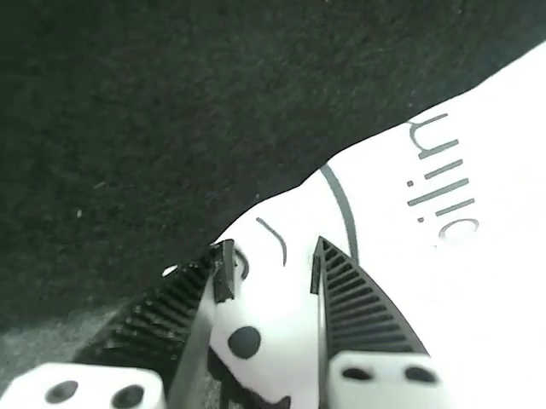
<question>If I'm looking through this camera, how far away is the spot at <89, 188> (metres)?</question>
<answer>I'd estimate 0.12 metres.</answer>
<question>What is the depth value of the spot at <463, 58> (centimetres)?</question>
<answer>Approximately 12 centimetres.</answer>
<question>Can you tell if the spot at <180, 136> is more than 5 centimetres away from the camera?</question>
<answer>Yep</answer>
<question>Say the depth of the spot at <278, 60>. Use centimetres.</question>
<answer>Estimated at 11 centimetres.</answer>
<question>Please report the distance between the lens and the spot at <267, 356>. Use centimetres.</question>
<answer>Somewhere near 14 centimetres.</answer>
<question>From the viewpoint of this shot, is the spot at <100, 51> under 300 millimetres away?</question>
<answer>Yep</answer>
